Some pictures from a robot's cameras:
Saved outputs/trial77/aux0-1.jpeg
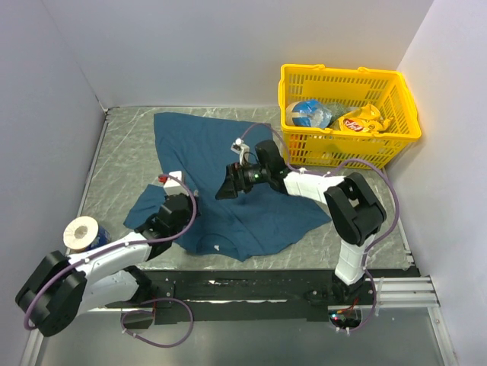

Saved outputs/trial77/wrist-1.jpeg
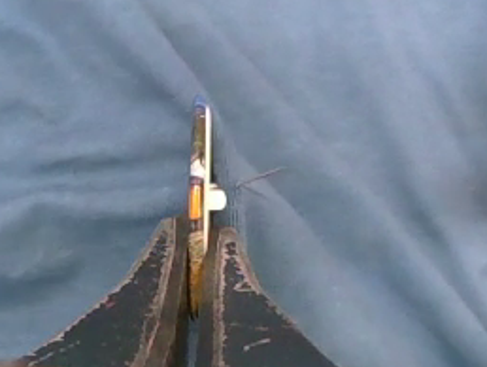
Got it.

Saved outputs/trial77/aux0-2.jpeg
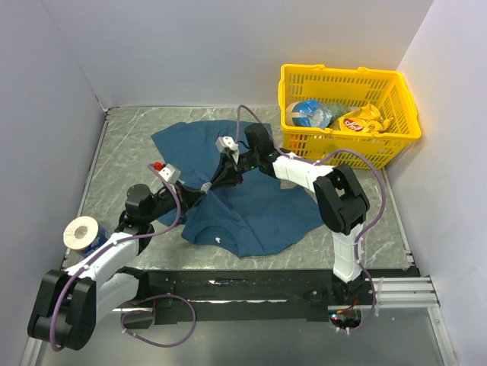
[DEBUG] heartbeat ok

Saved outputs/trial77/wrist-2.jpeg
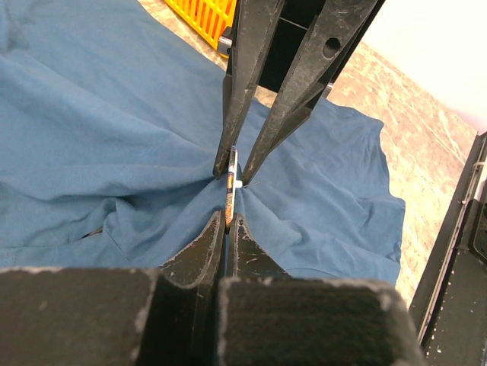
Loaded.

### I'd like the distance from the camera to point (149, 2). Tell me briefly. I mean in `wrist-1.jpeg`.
The estimated depth of point (149, 2) from the camera is 0.244 m.

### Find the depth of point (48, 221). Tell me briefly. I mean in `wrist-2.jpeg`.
Point (48, 221) sits 0.255 m from the camera.

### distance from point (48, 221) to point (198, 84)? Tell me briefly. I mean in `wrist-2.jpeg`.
The segment joining point (48, 221) and point (198, 84) has a length of 0.255 m.

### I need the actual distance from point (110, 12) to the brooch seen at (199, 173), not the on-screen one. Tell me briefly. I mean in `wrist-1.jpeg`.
The Euclidean distance from point (110, 12) to the brooch seen at (199, 173) measures 0.121 m.

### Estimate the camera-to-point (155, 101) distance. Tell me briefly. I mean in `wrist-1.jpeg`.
The camera sees point (155, 101) at a depth of 0.237 m.

